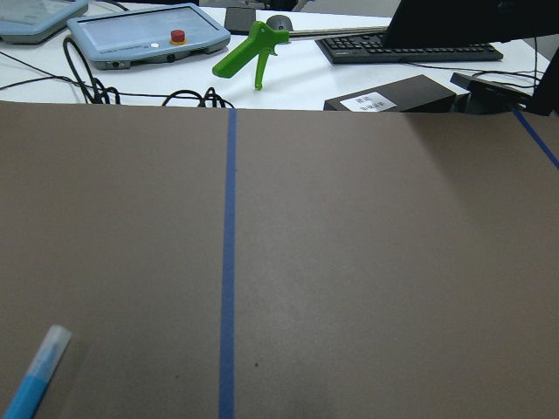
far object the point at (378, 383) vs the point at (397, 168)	the point at (397, 168)
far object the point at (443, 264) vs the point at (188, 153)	the point at (188, 153)
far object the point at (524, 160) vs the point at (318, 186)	the point at (524, 160)
